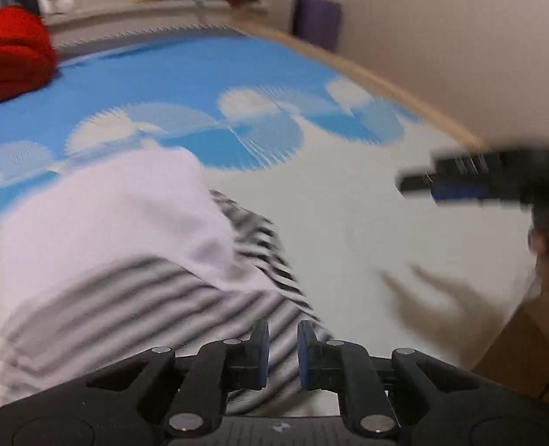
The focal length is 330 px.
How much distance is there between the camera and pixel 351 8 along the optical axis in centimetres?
121.8

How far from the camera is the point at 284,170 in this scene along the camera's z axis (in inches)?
17.76

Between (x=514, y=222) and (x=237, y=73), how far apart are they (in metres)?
0.672

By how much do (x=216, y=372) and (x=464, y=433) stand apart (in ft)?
0.205

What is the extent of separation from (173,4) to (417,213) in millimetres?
1296

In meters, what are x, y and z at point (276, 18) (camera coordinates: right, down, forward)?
(0.000, -0.976, 1.351)

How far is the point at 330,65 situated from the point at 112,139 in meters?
0.726

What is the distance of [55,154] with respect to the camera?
1.391ft

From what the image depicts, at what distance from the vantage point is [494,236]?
1.354 ft

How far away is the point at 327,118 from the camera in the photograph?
0.603 metres

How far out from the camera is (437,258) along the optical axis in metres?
0.361

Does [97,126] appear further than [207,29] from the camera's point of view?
No

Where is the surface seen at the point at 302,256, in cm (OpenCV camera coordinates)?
(2.9, 3.4, 33.5)

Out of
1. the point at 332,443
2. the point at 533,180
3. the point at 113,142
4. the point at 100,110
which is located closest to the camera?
the point at 332,443

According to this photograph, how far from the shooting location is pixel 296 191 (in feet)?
1.369

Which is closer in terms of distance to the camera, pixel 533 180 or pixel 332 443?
pixel 332 443

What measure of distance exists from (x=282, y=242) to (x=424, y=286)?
0.163 meters

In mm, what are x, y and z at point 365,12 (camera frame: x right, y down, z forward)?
(378, -919, 1172)

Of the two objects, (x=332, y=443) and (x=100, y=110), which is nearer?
(x=332, y=443)

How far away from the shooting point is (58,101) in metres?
0.567

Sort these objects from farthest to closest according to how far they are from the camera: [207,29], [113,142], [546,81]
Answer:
[207,29] > [546,81] > [113,142]

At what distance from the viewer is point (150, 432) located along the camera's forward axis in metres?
0.052
